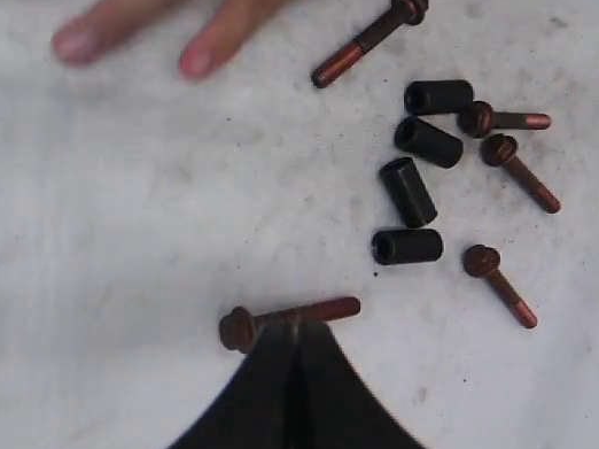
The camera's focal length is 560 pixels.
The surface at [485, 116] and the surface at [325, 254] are 4.6in apart.
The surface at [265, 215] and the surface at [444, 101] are 4.5in apart.
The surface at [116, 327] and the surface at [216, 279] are 1.7in apart.
